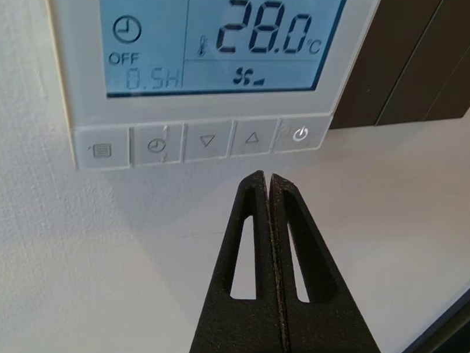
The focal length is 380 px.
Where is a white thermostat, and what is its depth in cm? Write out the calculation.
Location: (205, 65)
Edge pixels: (61, 76), (347, 76)
Size in pixels = 347 − 61 = 286 px
True size ≈ 8.5 cm
Depth = focal length × true size ÷ size in pixels = 380 × 8.5 ÷ 286 = 11.3 cm
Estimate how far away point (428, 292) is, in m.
0.385
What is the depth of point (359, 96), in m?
0.141
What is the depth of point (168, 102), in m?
0.108
